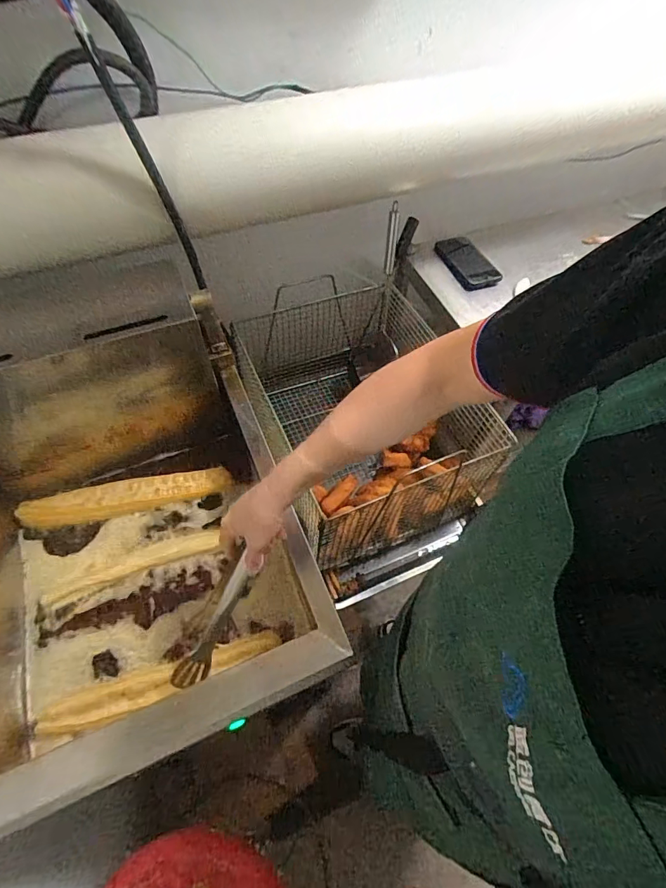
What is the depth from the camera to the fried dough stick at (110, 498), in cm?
73.5
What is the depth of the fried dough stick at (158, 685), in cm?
60.5
